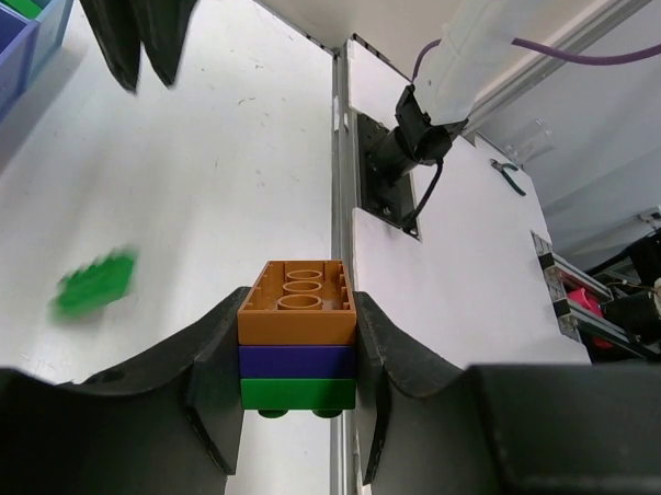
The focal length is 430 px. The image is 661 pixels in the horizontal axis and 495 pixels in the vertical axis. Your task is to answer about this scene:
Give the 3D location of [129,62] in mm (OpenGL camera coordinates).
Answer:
(-63, 58, -133)

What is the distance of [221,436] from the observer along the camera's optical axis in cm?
10.1

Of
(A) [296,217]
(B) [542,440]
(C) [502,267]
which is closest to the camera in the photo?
(B) [542,440]

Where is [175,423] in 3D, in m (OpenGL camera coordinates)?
(-0.026, -0.029, -0.070)

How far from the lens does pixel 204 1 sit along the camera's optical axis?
1.879 ft

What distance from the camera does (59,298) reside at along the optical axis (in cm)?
27.4

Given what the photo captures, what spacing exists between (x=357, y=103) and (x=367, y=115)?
1.06 inches

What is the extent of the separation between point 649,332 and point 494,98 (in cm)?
64.3

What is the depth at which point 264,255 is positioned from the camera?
0.443 meters

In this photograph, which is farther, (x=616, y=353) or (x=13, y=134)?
(x=616, y=353)

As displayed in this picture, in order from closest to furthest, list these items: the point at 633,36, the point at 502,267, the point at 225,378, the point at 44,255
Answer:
the point at 225,378, the point at 44,255, the point at 502,267, the point at 633,36

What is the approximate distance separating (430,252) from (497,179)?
0.413 metres

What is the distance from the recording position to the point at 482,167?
3.056 feet

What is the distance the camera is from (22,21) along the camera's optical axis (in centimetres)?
30.4

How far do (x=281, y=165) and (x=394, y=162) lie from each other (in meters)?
0.173

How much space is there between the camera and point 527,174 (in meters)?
1.156

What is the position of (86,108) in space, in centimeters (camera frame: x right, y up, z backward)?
(-22.5, 12.8, -38.7)

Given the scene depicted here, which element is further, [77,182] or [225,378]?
[77,182]

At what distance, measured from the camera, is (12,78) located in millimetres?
312

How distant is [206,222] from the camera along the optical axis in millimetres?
416

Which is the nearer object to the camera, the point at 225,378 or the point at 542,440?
the point at 542,440

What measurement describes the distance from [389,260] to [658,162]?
1986mm

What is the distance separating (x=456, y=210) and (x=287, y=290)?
662 mm
